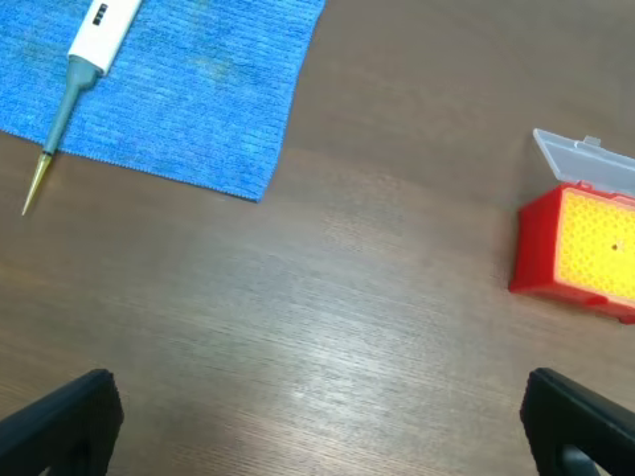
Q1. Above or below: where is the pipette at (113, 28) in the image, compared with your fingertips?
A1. Above.

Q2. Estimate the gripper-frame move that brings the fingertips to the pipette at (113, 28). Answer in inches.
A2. left by 7.4; up by 2.9; forward by 12.5

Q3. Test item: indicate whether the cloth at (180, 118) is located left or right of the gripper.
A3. left

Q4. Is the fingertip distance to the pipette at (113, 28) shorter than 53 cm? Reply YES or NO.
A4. YES.

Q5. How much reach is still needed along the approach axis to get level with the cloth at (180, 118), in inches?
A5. 11.5

